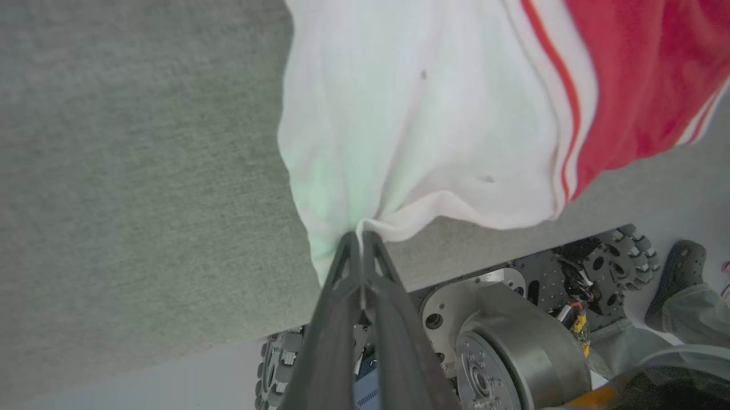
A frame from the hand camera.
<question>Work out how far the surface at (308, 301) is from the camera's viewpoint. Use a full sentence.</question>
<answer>The estimated depth of the surface at (308, 301) from the camera is 14.3 cm.</answer>
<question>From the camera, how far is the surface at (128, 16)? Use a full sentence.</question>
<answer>In camera coordinates, the surface at (128, 16) has a depth of 8.3 cm.</answer>
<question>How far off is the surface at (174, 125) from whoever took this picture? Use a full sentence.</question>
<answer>The surface at (174, 125) appears at a camera distance of 9.7 cm.</answer>
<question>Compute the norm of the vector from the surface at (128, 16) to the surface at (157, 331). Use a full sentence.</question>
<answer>In the real scene, the surface at (128, 16) and the surface at (157, 331) are separated by 13.2 cm, point to point.</answer>
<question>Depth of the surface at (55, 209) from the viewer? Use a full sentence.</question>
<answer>Relative to the camera, the surface at (55, 209) sits at a depth of 9.9 cm.</answer>
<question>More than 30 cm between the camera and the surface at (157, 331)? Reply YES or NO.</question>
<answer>NO</answer>
